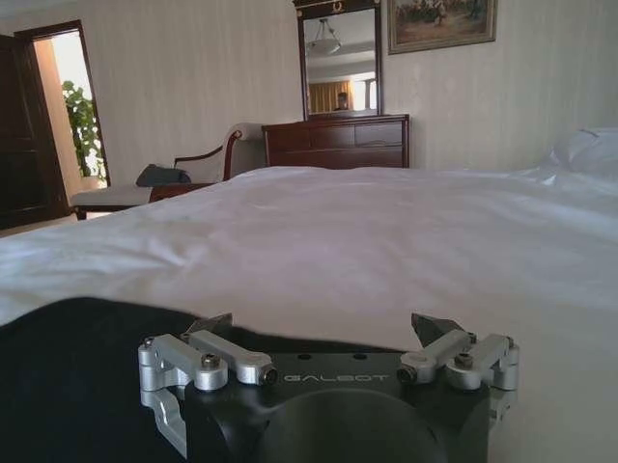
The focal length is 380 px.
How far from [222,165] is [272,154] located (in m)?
0.419

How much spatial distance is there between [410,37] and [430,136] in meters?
0.797

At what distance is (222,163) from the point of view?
297.4 centimetres

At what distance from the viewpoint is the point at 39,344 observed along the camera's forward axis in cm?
26.0

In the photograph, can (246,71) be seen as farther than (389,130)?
Yes

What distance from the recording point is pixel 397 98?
315.1cm

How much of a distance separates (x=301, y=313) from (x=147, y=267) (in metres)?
0.212

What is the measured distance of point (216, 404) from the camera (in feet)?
0.362

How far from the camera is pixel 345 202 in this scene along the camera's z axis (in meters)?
0.708

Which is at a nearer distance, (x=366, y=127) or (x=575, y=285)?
(x=575, y=285)

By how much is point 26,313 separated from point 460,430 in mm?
344

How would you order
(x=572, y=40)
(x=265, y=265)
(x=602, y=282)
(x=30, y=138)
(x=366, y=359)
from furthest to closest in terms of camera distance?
(x=30, y=138), (x=572, y=40), (x=265, y=265), (x=602, y=282), (x=366, y=359)

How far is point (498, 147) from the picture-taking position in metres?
3.007

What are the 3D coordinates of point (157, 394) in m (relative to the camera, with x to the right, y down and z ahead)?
(-0.058, 0.063, 0.149)

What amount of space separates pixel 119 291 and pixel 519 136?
10.781 feet

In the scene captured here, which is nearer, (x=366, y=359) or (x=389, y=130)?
(x=366, y=359)

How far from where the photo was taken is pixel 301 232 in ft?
1.709

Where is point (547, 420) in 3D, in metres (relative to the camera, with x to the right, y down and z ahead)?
(0.121, 0.092, 0.187)

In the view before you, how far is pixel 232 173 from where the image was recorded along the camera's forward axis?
2990 mm

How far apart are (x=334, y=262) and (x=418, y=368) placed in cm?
29.3

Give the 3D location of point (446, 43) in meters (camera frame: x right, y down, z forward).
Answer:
(1.106, -1.496, 2.935)

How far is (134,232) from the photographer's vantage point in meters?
0.542

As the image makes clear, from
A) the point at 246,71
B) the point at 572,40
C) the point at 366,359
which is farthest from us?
the point at 246,71
